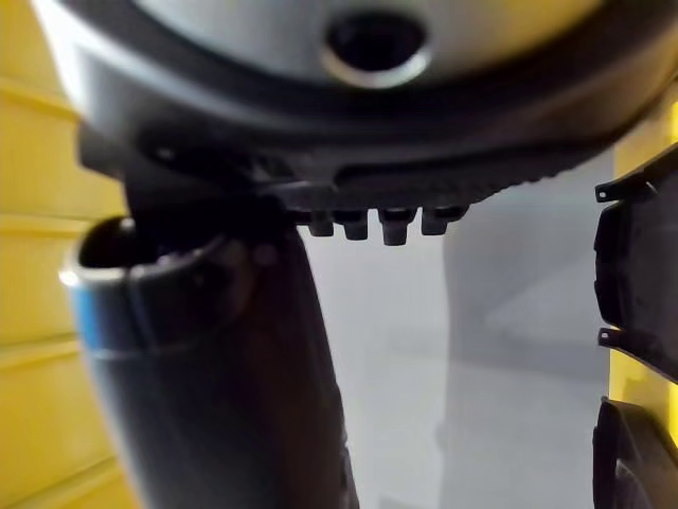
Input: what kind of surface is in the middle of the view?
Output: it's a plain, pale grey surface with yellow walls on either side.
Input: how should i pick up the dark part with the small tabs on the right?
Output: grip its main body, not the thin tabs
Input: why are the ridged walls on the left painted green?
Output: they're yellow, not green
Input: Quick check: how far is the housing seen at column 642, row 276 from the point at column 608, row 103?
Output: 2 inches
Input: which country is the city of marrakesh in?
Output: morocco
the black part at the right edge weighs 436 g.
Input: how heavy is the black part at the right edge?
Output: 436 g
